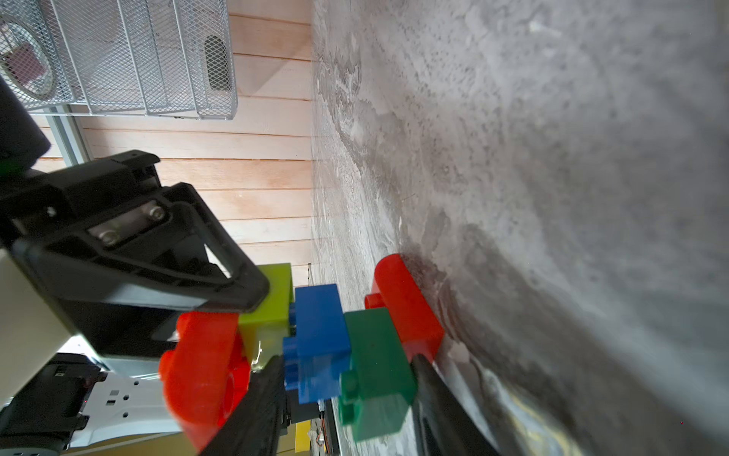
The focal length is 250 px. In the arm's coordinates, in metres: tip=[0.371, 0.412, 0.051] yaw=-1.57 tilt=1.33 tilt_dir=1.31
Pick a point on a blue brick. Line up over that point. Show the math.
Blue brick: at (317, 350)
Spot straight below the gripper: (351, 370)
Error right in the picture ≈ 0.002 m
Error up in the picture ≈ 0.011 m
Picture right, in the arm's axes = (cos(yaw), sin(yaw)) = (cos(-1.57), sin(-1.57)) = (0.001, -1.000)
Picture up, in the arm's axes = (-sin(yaw), cos(yaw)) = (1.000, 0.001)
Move = error right × picture right + error up × picture up = 0.002 × (0.001, -1.000) + 0.011 × (1.000, 0.001) = (0.011, -0.002) m
New position = tip + move = (0.371, 0.412) + (0.011, -0.002) = (0.382, 0.410) m
Length of the move = √(0.011² + (-0.002)²) = 0.011 m
Lined up already (within 0.02 m)? 0.011 < 0.02, so yes
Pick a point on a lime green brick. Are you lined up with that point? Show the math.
Lime green brick: at (262, 325)
Spot straight below the gripper: (351, 370)
Error right in the picture ≈ -0.013 m
Error up in the picture ≈ 0.013 m
Picture right, in the arm's axes = (cos(yaw), sin(yaw)) = (cos(-1.57), sin(-1.57)) = (0.001, -1.000)
Picture up, in the arm's axes = (-sin(yaw), cos(yaw)) = (1.000, 0.001)
Move = error right × picture right + error up × picture up = -0.013 × (0.001, -1.000) + 0.013 × (1.000, 0.001) = (0.013, 0.013) m
New position = tip + move = (0.371, 0.412) + (0.013, 0.013) = (0.384, 0.425) m
Length of the move = √(0.013² + 0.013²) = 0.018 m
Lined up (within 0.02 m)? 0.018 < 0.02, so yes
